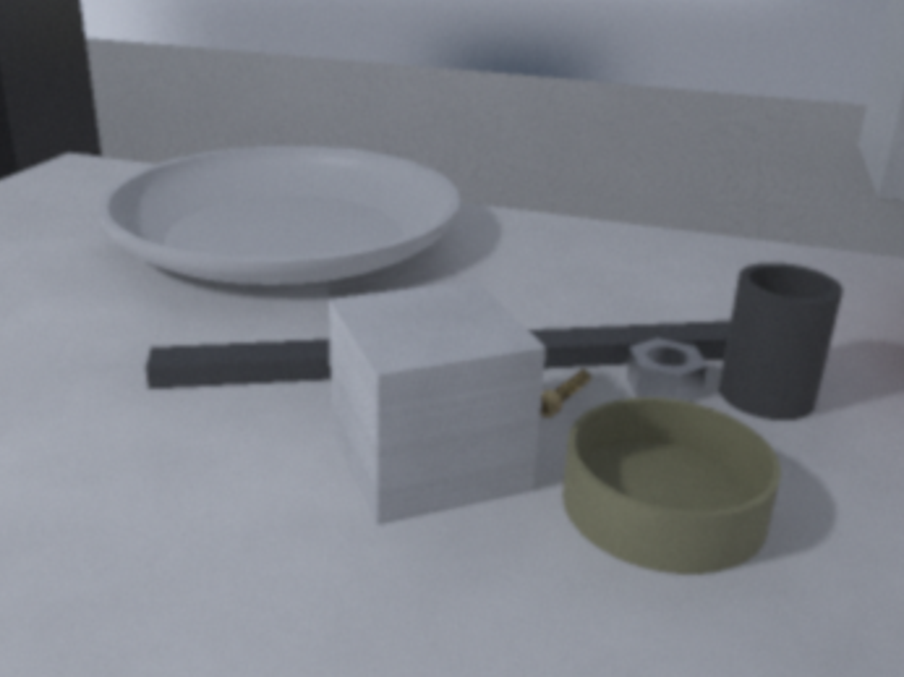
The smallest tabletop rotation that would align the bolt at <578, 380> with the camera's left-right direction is 53 degrees.
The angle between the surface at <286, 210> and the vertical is 90 degrees.
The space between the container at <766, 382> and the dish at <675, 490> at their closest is 39mm.
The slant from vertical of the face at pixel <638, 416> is 0 degrees.
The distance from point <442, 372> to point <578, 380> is 99mm.
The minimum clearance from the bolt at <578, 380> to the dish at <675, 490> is 24mm.
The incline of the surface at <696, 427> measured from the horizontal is 90 degrees.
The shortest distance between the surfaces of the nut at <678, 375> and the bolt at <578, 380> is 16mm.
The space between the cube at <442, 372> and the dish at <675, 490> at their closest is 9mm.
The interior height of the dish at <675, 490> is 17mm.
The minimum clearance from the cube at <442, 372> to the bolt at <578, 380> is 21mm.
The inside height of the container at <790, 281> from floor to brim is 42mm.
